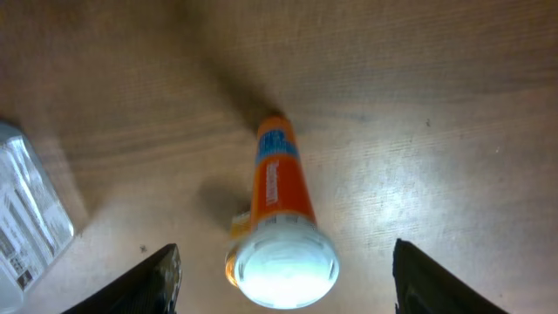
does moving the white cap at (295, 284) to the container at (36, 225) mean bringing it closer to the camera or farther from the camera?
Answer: farther
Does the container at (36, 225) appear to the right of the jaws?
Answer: No
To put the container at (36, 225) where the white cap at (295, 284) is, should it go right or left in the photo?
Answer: right
